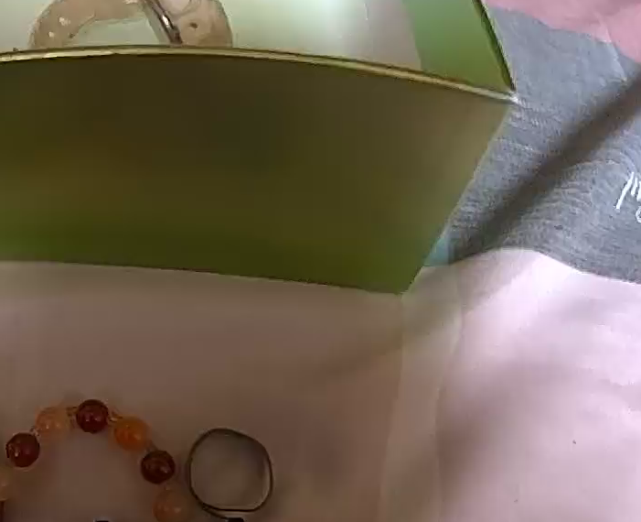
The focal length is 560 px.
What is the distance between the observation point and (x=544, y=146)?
0.199 meters

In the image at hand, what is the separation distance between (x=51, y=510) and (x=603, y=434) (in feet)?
0.490

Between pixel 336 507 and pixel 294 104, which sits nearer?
pixel 294 104

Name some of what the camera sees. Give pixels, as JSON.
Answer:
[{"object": "amber bracelet", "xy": [81, 421]}]

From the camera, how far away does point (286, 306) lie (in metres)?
0.144

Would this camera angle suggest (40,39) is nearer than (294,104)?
No

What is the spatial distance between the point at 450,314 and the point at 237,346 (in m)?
0.057

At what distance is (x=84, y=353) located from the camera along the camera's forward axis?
5.02 inches

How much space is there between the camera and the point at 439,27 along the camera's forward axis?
0.131 m

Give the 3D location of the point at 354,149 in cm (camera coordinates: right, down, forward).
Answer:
(0.7, -2.1, 10.5)

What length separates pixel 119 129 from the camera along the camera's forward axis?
98 mm

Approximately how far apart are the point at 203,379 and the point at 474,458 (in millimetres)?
71

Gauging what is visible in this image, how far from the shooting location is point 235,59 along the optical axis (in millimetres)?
86

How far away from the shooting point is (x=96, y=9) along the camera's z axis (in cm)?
17.6

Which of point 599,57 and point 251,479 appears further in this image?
point 599,57

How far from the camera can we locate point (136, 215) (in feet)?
0.403

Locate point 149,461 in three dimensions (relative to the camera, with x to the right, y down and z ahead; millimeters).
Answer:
(-38, 45, 116)

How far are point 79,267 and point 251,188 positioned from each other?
0.057 m
